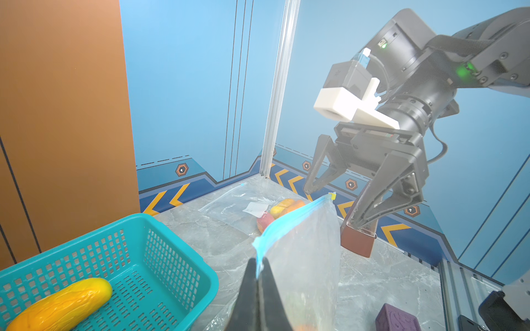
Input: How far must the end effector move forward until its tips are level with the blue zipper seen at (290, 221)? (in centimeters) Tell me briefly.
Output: 3.3 centimeters along the approach axis.
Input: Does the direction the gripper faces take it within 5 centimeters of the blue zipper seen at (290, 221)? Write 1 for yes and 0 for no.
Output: 1
